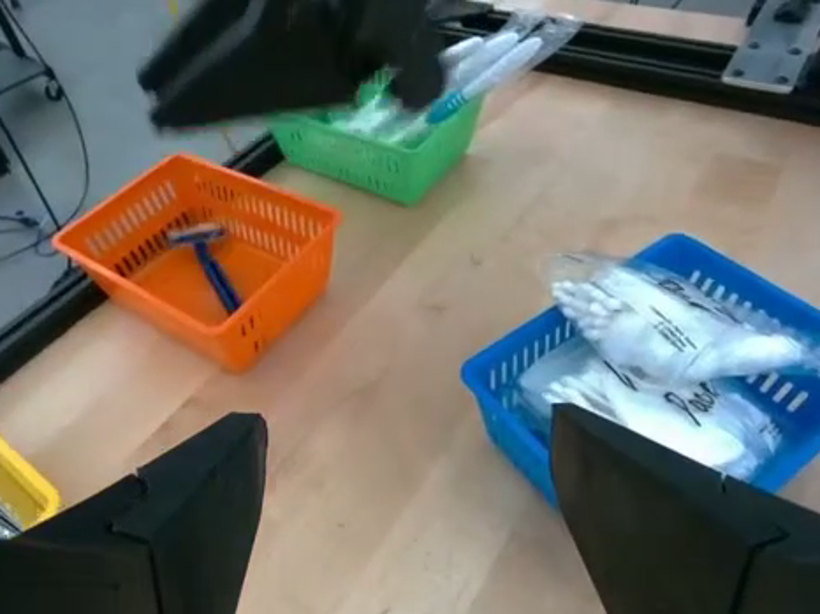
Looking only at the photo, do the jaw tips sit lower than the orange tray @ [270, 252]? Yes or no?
Yes.
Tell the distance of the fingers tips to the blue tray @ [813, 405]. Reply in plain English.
The straight-line distance between the gripper tips and the blue tray @ [813, 405] is 24.6 cm.
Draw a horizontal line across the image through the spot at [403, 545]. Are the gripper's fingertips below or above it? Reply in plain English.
The gripper's fingertips appear above the spot at [403, 545] in the image.
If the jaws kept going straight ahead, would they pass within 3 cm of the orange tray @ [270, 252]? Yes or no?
No.
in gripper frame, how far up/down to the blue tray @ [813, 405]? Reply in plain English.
In the gripper's frame, the vertical correction needed to align with the blue tray @ [813, 405] is 6.6 cm down.
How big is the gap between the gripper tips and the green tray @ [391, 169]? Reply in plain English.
The green tray @ [391, 169] sits 32.0 cm from the gripper's fingertips.
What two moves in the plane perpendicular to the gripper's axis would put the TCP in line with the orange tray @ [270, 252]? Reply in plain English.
To center the orange tray @ [270, 252] on the tool axis, the gripper moves 6.7 cm left and 3.4 cm down.
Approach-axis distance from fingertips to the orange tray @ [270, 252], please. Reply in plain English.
The fingertips would draw even with the orange tray @ [270, 252] after a forward move of 29.1 cm.
